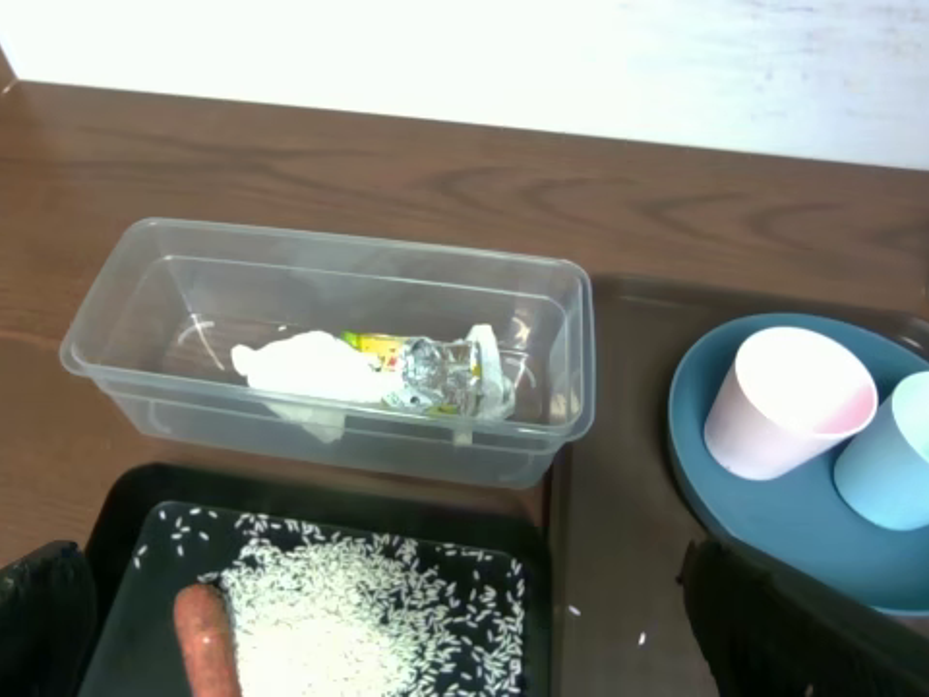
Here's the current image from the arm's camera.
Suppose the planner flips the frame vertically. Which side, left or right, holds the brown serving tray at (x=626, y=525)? Right.
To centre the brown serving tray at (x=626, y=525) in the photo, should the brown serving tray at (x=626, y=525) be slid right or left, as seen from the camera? Left.
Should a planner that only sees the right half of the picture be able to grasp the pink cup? Yes.
